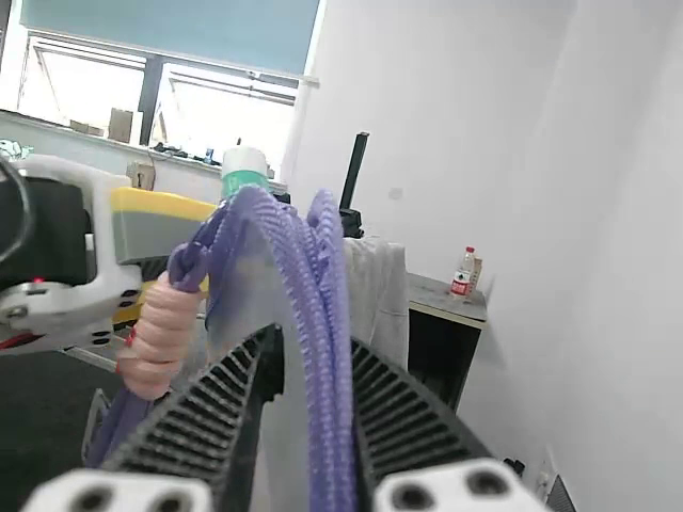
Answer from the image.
1. Give an estimate of the distance between the blind at (170, 27) and the side desk at (446, 294). (in centimetres)
around 183 centimetres
2. If I'm looking through this camera, how far away is the side desk at (446, 294) in centimetres?
around 167 centimetres
3. What depth would a depth sensor at the camera report for the bottle at (463, 273) in centimetres?
around 167 centimetres
